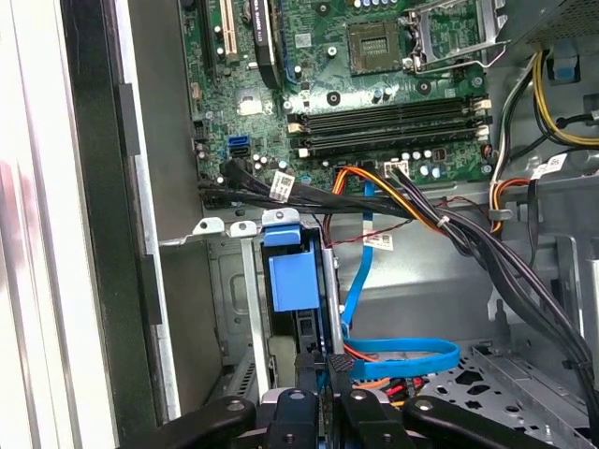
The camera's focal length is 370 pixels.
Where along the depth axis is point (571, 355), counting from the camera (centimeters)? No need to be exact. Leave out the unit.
19
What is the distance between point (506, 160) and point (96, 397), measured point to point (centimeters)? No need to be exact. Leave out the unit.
42
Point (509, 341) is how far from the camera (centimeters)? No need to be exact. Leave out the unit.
32
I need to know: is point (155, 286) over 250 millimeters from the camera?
No.
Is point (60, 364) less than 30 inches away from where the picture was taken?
Yes.
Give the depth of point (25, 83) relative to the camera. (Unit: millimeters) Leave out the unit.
339
